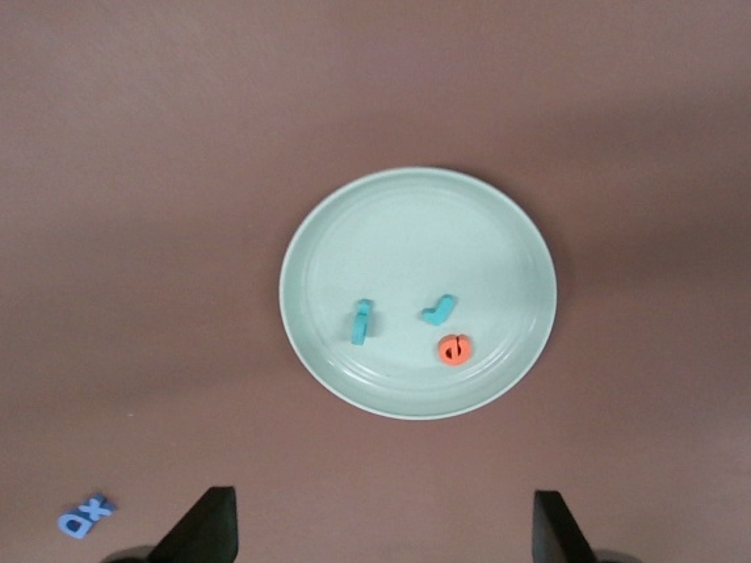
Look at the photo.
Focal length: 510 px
Side to side, the width of the pale green plate at (403, 236) is about 197 mm.
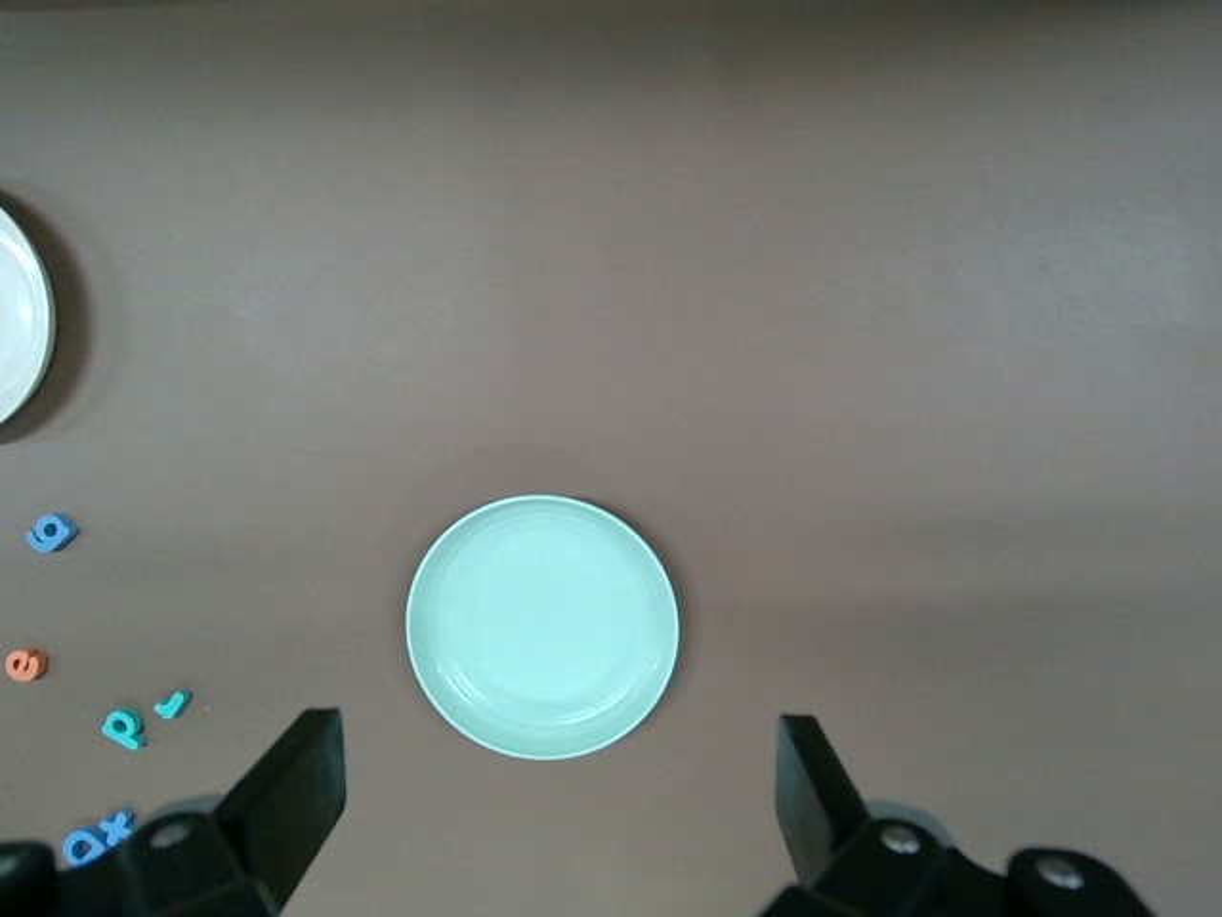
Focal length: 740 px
Side to side, the width of the blue plate at (541, 602) is about 198 mm.
